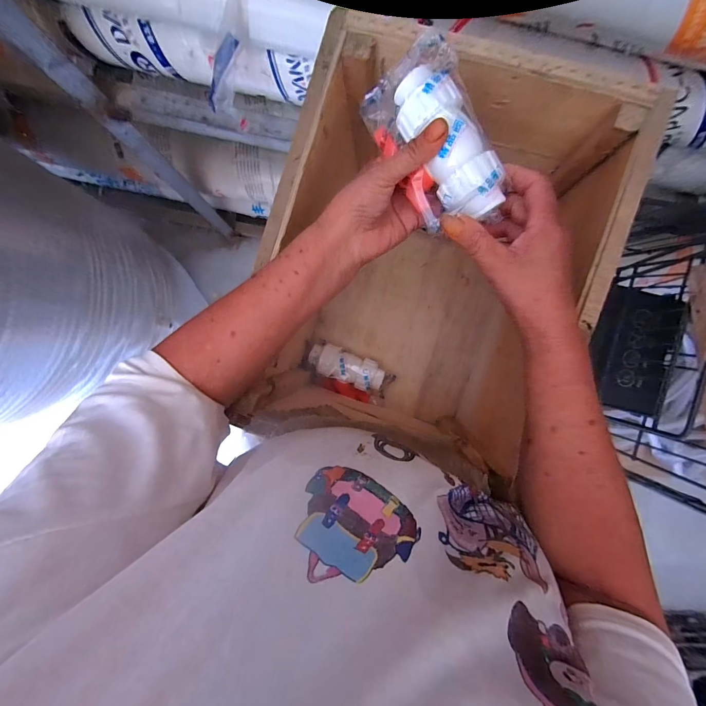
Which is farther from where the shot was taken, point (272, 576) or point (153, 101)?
point (153, 101)

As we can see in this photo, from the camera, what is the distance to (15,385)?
0.551 meters

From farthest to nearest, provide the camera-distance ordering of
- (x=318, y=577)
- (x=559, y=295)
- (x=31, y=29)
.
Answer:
(x=31, y=29)
(x=559, y=295)
(x=318, y=577)

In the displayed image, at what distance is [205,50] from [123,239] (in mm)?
490

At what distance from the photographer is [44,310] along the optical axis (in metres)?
0.547

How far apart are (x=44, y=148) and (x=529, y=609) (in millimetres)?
1259

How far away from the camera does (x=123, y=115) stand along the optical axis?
537 millimetres

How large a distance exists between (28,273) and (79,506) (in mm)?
553

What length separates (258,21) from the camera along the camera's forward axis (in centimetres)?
41.9

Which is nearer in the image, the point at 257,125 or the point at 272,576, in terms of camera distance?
the point at 272,576

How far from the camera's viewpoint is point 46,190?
579mm

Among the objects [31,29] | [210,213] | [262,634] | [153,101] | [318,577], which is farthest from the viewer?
[210,213]

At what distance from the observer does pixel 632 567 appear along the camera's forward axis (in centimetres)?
24.0

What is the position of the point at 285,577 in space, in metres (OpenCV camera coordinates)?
(-0.030, 0.099, 0.147)

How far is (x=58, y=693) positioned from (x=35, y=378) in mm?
672

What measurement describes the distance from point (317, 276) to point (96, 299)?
23.89 inches

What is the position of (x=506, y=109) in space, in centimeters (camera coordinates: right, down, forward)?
(15.9, -25.2, 34.4)

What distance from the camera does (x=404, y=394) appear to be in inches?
22.01

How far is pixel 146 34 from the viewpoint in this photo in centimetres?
44.0

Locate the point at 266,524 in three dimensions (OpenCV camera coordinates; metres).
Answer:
(-0.044, 0.086, 0.168)

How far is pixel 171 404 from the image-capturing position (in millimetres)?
239

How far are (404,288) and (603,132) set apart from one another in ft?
0.994

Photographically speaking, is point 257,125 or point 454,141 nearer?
point 454,141
